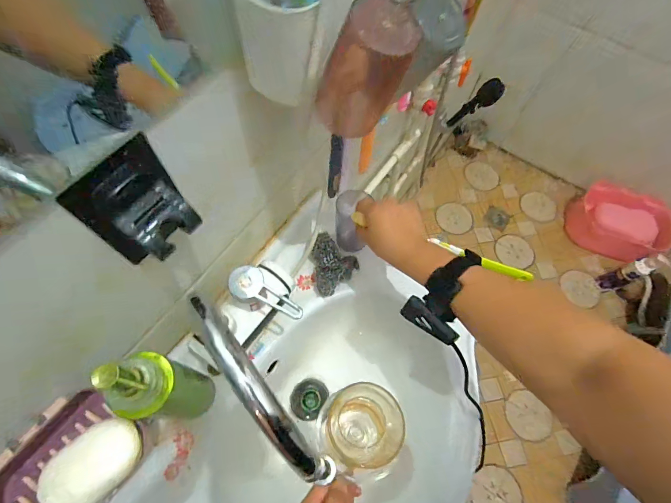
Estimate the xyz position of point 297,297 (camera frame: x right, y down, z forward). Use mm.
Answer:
(-63, 77, 568)

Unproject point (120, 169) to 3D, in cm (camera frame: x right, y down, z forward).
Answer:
(-16.5, -6.3, 26.7)

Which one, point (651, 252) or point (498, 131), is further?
point (498, 131)

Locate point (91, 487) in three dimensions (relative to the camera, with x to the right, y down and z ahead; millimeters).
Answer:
(-234, 227, 322)

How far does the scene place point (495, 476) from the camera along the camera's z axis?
1.689ft

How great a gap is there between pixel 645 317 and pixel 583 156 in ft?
2.203

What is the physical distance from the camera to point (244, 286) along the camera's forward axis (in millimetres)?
409

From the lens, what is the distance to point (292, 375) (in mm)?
617

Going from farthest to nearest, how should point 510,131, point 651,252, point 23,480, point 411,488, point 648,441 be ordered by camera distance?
point 510,131
point 651,252
point 411,488
point 23,480
point 648,441

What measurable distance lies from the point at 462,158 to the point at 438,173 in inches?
6.02

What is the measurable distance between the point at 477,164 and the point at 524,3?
0.639m

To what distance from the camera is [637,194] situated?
1292 millimetres

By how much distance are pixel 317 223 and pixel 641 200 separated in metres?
1.358

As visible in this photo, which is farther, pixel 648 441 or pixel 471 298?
pixel 471 298

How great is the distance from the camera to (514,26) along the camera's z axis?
57.81 inches

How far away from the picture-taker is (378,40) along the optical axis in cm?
24.5

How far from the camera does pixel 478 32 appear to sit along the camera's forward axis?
1627 millimetres

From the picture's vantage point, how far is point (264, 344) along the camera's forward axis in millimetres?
524

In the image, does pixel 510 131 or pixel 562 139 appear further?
pixel 510 131

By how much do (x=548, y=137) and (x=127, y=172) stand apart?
1.679 m

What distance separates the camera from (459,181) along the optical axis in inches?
66.05

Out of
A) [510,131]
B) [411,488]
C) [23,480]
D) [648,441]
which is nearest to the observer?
[648,441]

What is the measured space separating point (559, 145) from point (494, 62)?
1.570 feet
